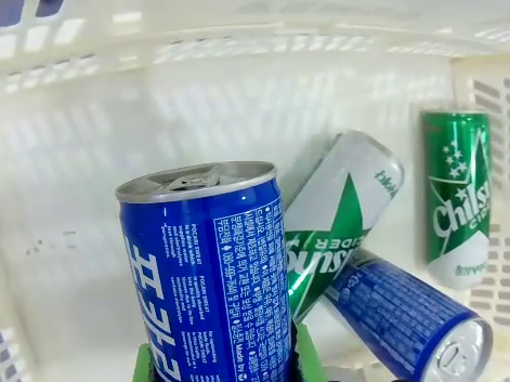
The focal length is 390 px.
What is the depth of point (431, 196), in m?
0.258
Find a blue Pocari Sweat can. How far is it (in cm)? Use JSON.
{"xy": [203, 226], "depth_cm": 10.1}
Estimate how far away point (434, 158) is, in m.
0.245
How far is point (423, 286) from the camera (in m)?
0.195
